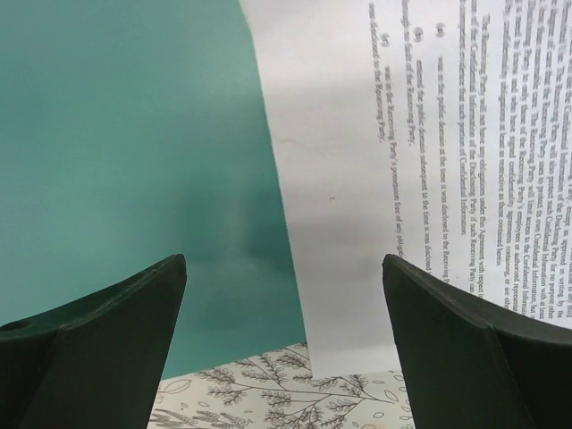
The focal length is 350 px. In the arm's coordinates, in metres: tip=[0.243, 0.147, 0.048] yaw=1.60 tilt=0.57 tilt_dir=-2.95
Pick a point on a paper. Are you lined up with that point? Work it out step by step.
Paper: at (417, 112)
Where the gripper would land: (290, 236)
Gap right in the picture ~ 0.056 m
Gap up in the picture ~ 0.061 m
Picture right, in the arm's axes = (cos(yaw), sin(yaw)) = (cos(1.60), sin(1.60)) = (-0.029, 1.000)
Picture up, in the arm's axes = (-sin(yaw), cos(yaw)) = (-1.000, -0.029)
Move = gap right * picture right + gap up * picture up = 0.056 * (-0.029, 1.000) + 0.061 * (-1.000, -0.029) = (-0.063, 0.054) m
Goal = tip + move = (0.243, 0.147) + (-0.063, 0.054) = (0.180, 0.201) m
Distance to move = sqrt((-0.063)**2 + 0.054**2) = 0.083 m
Lined up (within 0.02 m)? 0.083 >= 0.02, so no
